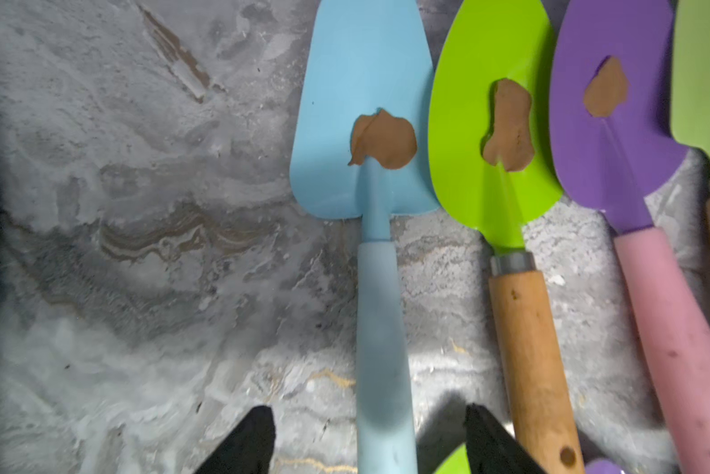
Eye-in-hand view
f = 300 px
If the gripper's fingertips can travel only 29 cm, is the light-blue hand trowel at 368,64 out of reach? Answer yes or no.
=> No
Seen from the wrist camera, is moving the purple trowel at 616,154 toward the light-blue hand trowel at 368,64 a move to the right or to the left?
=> Left
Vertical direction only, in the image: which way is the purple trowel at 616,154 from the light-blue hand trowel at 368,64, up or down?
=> Down
